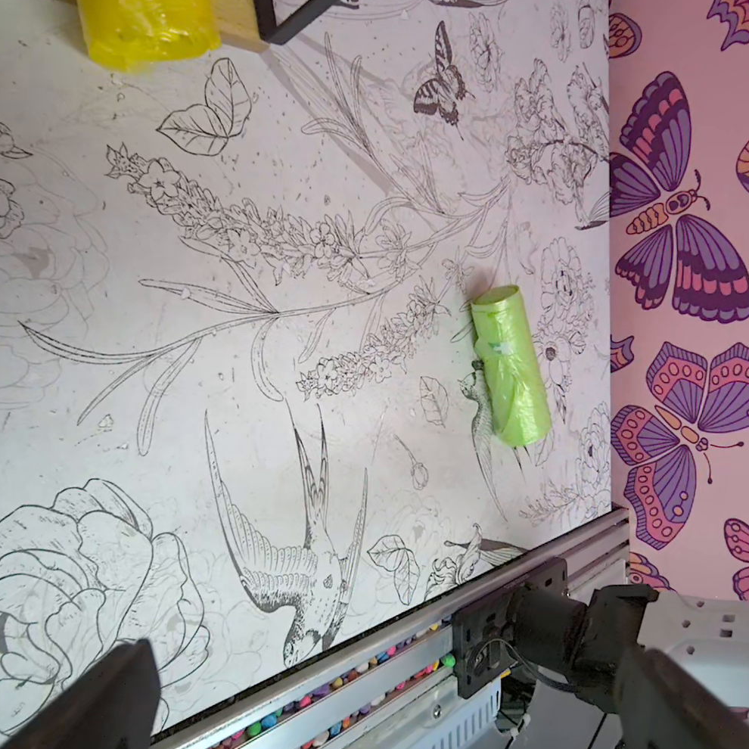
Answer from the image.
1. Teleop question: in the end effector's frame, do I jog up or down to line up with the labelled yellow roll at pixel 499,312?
down
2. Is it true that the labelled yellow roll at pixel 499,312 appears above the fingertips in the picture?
yes
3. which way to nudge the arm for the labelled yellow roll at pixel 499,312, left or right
right
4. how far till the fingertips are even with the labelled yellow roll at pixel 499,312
0.351 metres
